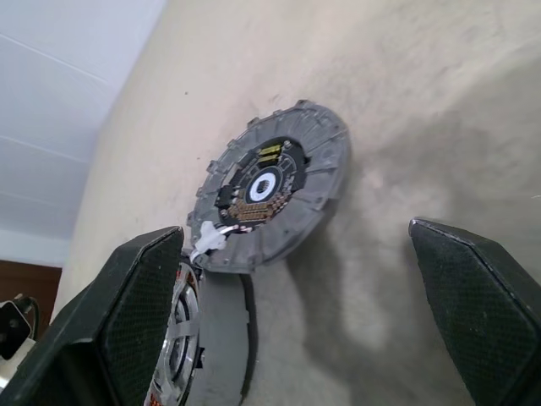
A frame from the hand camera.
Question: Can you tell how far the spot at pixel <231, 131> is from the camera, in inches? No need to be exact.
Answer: Roughly 9 inches from the viewpoint.

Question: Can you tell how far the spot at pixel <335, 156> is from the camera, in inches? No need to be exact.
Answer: Roughly 5 inches from the viewpoint.

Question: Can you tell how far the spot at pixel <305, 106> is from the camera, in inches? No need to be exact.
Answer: Roughly 6 inches from the viewpoint.

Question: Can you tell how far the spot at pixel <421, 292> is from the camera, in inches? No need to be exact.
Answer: Roughly 4 inches from the viewpoint.

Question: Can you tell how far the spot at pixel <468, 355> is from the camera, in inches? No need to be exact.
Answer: Roughly 3 inches from the viewpoint.

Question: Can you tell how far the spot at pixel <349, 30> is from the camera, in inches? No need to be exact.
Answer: Roughly 6 inches from the viewpoint.

